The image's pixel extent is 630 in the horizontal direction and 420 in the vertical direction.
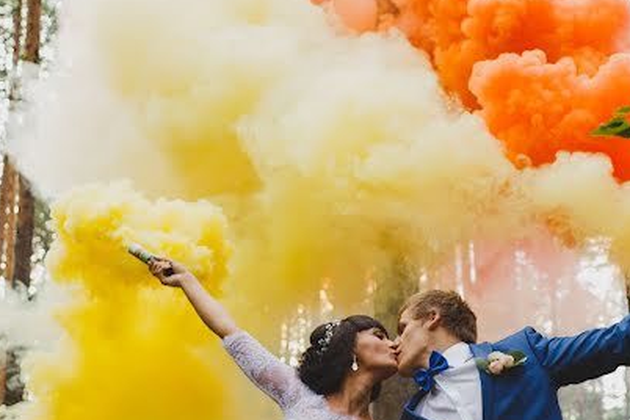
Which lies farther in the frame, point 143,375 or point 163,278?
point 143,375

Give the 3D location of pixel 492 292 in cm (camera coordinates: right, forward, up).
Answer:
(154, 727, -71)

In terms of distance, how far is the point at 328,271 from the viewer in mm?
6987

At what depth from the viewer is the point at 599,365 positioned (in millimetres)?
3187

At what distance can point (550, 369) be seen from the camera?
328 cm

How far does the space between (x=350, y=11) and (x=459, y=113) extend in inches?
67.6

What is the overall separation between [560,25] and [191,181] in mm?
3266

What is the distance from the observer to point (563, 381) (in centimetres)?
338

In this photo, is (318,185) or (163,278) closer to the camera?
(163,278)

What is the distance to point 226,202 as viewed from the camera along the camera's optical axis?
727 cm

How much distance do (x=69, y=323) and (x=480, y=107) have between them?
3.62 m

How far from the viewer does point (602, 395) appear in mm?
33216

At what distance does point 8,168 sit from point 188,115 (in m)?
10.4

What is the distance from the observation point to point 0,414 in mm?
10456

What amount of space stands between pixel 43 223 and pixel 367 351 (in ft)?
53.0

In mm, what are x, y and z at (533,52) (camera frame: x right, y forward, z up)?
(1449, 5610, 1039)

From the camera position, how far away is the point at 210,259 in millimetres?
5245

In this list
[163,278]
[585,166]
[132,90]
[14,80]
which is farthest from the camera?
[14,80]

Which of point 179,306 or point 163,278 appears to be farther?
point 179,306

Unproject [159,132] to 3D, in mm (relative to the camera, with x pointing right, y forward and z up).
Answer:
(-1267, 7289, 631)

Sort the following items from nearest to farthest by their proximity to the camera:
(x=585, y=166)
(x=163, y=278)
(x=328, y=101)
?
(x=163, y=278) → (x=585, y=166) → (x=328, y=101)

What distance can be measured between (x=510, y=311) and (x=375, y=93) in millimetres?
2590

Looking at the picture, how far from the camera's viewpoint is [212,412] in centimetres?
720
